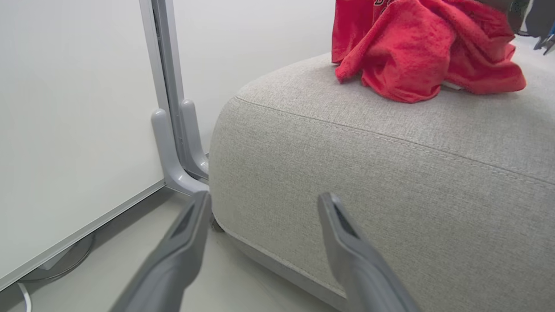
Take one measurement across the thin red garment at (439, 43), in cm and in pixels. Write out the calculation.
Real size ≈ 19.8 cm
Endpoints: (331, 43), (510, 43)
Size in pixels = 510 − 331 = 179 px
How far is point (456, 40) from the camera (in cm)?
27.4
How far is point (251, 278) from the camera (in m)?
0.52
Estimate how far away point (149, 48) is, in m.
0.52
